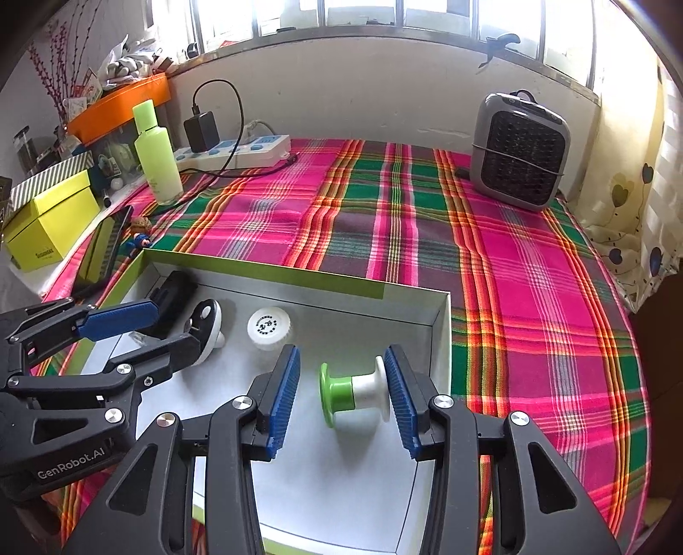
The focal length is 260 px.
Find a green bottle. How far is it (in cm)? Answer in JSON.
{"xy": [156, 154], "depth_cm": 24.5}
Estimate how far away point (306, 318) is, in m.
0.171
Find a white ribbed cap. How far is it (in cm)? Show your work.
Position in the image: (269, 327)
Edges: (254, 344), (283, 309)
Apparent size = √((283 - 254)² + (344 - 309)²) = 45 px
Physical size ≈ 2.7 cm
Distance from the camera = focal length × physical size / apparent size = 260 × 2.7 / 45 = 15.6 cm
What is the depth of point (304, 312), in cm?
17.4
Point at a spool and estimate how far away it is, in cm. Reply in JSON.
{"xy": [357, 395], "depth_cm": 11.2}
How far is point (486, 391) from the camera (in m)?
0.132
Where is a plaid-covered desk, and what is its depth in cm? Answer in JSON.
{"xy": [534, 299], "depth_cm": 17.3}
